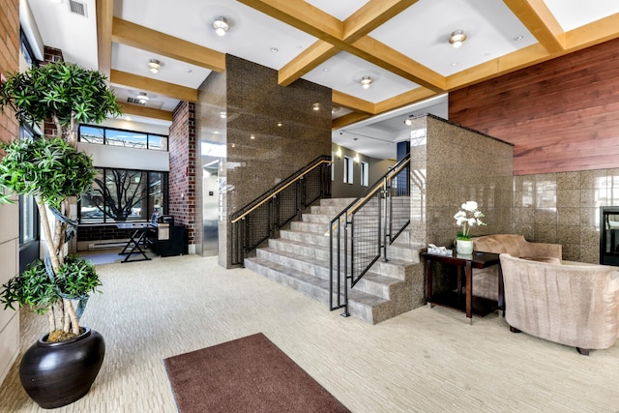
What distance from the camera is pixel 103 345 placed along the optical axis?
196cm

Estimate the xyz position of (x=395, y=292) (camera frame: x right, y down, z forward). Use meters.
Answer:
(0.97, 0.97, 3.23)

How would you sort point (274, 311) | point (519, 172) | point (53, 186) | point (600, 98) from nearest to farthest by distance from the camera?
point (53, 186), point (274, 311), point (600, 98), point (519, 172)

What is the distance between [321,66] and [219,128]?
7.94 feet

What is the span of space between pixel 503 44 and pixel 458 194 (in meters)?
2.96

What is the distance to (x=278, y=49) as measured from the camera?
523 centimetres

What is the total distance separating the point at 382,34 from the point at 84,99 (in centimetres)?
433

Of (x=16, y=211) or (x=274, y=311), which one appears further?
(x=274, y=311)

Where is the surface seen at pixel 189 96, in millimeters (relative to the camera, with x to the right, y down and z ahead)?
(-2846, -2606, 6754)

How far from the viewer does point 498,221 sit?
5.00 metres

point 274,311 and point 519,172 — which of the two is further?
point 519,172

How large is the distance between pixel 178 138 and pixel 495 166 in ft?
24.7

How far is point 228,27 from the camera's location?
4.54 metres

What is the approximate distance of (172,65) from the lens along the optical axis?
18.6ft

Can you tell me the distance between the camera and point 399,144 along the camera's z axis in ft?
37.3

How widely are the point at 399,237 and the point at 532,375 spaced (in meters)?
2.06

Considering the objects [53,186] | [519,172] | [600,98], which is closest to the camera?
[53,186]

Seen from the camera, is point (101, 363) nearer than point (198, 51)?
Yes

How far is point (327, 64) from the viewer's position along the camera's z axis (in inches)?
224

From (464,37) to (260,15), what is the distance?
321 centimetres

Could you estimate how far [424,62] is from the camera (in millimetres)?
5453

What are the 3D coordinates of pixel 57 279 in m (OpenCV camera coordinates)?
(-1.58, 0.46, 1.79)

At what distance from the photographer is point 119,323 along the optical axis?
3041mm
